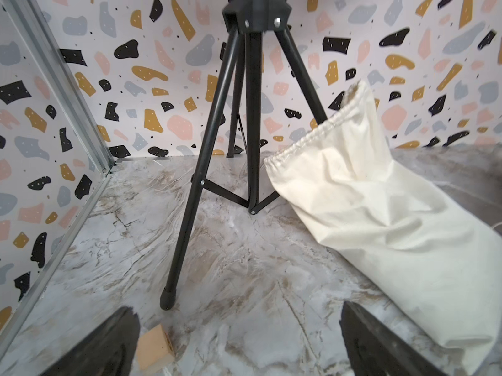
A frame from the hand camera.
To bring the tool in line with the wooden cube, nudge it left.
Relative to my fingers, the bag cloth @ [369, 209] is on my right.
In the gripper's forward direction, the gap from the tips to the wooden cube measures 2.5in.
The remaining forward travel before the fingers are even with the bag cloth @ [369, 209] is 5.9in.
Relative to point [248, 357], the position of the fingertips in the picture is higher.
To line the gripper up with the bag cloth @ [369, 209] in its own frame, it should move 6.0in to the right and 1.4in down.
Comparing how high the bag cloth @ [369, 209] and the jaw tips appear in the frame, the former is higher.
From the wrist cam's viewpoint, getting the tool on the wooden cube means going down.
